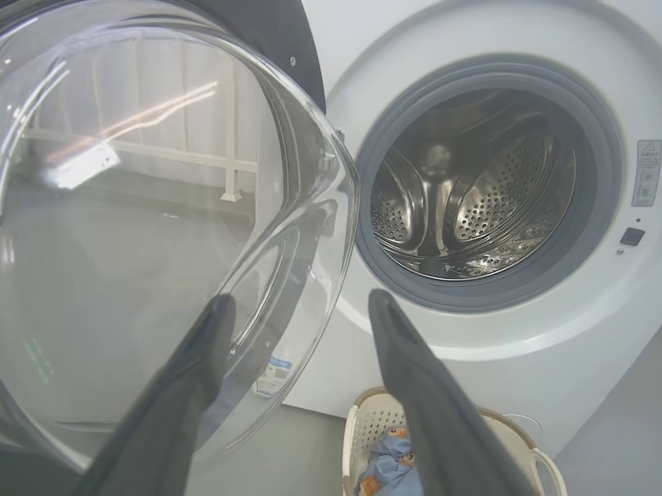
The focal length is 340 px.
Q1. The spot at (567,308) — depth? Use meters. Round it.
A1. 0.49 m

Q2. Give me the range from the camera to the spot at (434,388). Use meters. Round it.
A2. 0.07 m

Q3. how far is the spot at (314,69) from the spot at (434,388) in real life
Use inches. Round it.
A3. 11 in

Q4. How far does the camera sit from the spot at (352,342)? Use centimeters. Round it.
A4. 54 cm

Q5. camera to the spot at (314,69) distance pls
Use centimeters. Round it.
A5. 29 cm

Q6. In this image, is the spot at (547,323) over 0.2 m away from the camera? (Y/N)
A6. Y

